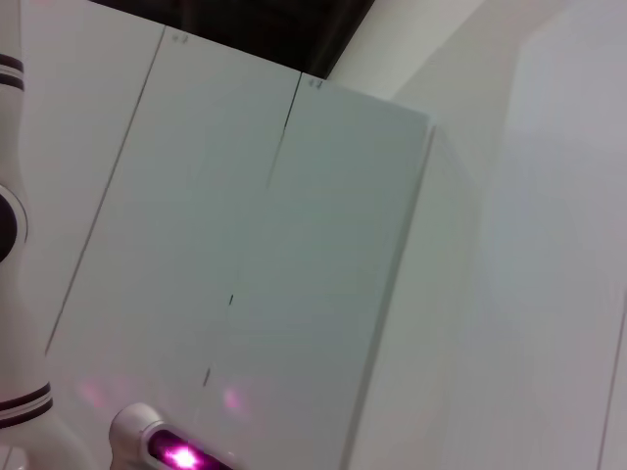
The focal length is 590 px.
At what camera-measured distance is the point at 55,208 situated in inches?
54.01

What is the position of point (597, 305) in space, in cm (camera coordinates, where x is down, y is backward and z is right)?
(8.4, -74.0, 34.2)

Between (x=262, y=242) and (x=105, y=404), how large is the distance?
50.4cm

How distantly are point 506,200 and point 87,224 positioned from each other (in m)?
0.927

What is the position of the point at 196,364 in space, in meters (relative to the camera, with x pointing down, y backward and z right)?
(0.293, -1.369, -0.284)

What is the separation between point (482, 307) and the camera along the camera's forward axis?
3.256ft

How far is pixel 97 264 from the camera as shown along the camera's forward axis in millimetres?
1371

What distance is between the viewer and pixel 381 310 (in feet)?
4.717

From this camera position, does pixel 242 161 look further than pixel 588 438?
Yes

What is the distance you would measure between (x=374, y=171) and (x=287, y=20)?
2528 mm

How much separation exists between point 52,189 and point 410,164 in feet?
2.815

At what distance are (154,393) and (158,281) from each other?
0.826ft

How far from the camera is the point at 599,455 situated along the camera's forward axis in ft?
2.192

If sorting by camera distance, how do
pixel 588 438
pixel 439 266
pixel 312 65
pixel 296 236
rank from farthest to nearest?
pixel 312 65 > pixel 296 236 > pixel 439 266 > pixel 588 438

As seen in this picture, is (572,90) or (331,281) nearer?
(572,90)

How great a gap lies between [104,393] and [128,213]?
409 mm

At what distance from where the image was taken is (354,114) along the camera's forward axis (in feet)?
4.928

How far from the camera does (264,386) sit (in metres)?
1.383

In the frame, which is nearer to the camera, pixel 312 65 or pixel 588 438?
pixel 588 438

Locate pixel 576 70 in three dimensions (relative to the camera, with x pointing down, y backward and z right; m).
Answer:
(-0.259, -0.927, 0.397)

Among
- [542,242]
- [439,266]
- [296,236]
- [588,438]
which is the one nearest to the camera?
[588,438]

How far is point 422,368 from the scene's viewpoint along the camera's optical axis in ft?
3.784

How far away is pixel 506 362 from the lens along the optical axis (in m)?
0.886
